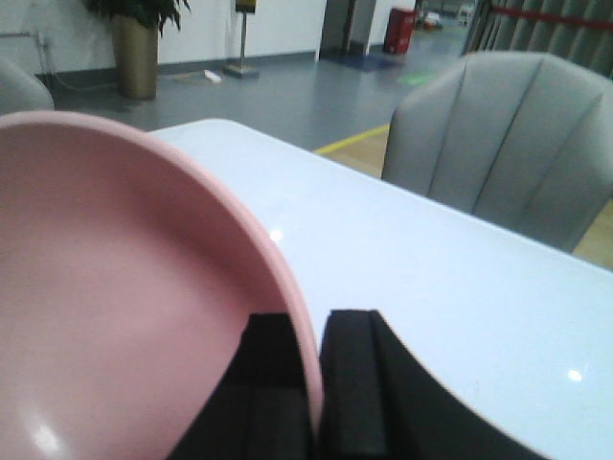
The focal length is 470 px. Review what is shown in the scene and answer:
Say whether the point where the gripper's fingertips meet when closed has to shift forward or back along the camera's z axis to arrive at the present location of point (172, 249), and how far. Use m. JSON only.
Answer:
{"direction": "forward", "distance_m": 0.032}

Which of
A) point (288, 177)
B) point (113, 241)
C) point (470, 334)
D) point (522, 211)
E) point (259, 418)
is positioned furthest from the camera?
point (522, 211)

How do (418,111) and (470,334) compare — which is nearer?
(470,334)

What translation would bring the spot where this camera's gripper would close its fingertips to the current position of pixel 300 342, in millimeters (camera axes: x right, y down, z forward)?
(-4, -7, -22)

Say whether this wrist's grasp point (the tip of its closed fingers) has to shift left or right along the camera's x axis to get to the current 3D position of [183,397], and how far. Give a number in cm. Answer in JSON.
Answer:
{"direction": "left", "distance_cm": 4.1}

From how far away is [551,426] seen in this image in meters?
0.378

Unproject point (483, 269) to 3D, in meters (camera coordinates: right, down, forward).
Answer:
(0.213, 0.060, 0.562)

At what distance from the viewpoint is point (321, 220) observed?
24.19 inches

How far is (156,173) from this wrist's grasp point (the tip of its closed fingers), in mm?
61

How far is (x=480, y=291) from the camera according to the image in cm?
52.4

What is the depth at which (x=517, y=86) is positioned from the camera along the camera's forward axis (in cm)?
106.0

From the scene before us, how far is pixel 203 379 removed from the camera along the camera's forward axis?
150mm

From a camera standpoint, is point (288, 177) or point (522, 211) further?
point (522, 211)

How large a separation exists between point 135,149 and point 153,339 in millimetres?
68

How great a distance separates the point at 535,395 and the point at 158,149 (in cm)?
41.0

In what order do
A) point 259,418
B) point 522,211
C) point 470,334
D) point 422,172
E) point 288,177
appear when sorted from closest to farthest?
point 259,418
point 470,334
point 288,177
point 522,211
point 422,172

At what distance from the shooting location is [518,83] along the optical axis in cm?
106.0

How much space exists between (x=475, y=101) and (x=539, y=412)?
0.835 metres

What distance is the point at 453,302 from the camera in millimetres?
502

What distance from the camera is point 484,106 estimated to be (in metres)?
1.077

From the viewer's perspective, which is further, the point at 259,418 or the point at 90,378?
the point at 90,378

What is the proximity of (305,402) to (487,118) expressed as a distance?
3.640 ft

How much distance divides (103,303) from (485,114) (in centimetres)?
107.3

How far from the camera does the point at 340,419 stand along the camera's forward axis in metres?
0.077

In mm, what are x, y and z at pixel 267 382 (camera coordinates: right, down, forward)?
(-6, 29, 84)

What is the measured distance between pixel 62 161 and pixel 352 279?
0.412 meters

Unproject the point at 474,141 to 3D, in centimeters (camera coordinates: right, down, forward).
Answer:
(39.5, -18.0, 109.8)
